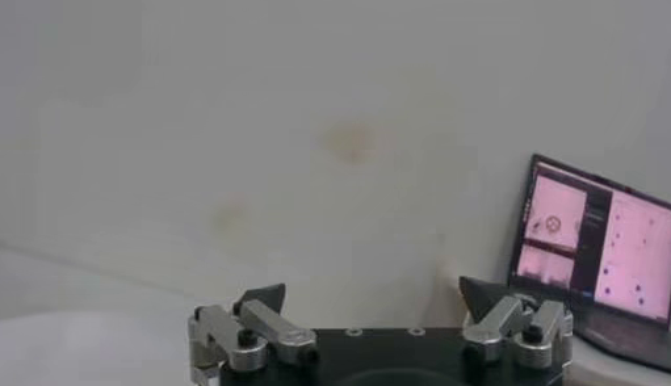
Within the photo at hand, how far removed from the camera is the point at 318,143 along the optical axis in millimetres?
728

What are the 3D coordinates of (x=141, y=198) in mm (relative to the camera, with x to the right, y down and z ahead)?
(-306, 9, 696)

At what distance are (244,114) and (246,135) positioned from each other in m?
0.034

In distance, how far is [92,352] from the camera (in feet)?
1.498

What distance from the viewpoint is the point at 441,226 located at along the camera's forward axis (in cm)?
77.1

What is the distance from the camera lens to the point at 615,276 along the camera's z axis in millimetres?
781

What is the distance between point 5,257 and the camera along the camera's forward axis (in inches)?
25.25

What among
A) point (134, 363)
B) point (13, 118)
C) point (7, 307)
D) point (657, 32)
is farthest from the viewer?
point (657, 32)

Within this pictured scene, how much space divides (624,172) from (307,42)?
65.4 cm

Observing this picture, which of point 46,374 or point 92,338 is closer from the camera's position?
point 46,374

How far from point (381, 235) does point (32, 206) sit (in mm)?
551

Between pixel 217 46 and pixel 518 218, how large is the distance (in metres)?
0.606

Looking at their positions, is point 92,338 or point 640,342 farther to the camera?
point 640,342

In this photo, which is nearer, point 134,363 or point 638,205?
point 134,363

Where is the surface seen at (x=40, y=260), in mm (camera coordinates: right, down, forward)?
(-442, 101, 665)

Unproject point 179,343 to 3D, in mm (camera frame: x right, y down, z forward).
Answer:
(-184, 177, 519)

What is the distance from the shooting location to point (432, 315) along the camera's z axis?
0.777 m

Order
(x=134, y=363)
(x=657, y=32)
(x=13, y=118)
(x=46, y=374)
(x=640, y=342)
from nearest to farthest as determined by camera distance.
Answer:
(x=46, y=374)
(x=134, y=363)
(x=640, y=342)
(x=13, y=118)
(x=657, y=32)

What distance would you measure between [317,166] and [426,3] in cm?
33.8

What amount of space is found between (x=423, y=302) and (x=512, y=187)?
10.58 inches

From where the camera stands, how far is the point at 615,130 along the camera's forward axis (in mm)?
807

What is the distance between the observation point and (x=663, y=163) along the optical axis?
2.716ft

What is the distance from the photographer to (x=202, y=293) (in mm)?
720
